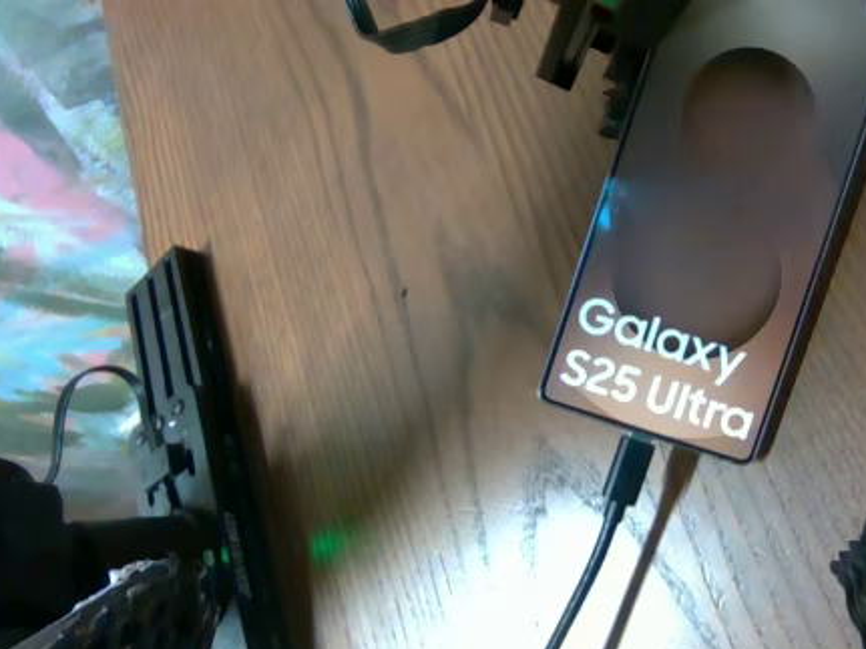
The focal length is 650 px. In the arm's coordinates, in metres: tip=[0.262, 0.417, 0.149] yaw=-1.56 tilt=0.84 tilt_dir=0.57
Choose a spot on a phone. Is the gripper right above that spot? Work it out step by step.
Phone: at (772, 71)
Where the gripper would land: (730, 561)
Gap right in the picture ≈ 0.035 m
Gap up in the picture ≈ 0.154 m
Picture right, in the arm's axes = (cos(yaw), sin(yaw)) = (cos(-1.56), sin(-1.56)) = (0.011, -1.000)
Picture up, in the arm's axes = (-sin(yaw), cos(yaw)) = (1.000, 0.011)
Move = gap right × picture right + gap up × picture up = 0.035 × (0.011, -1.000) + 0.154 × (1.000, 0.011) = (0.154, -0.033) m
Target = tip + move = (0.262, 0.417) + (0.154, -0.033) = (0.416, 0.384) m
Distance to move = √(0.154² + (-0.033)²) = 0.157 m
Lined up (within 0.02 m)? 0.157 ≥ 0.02, so no
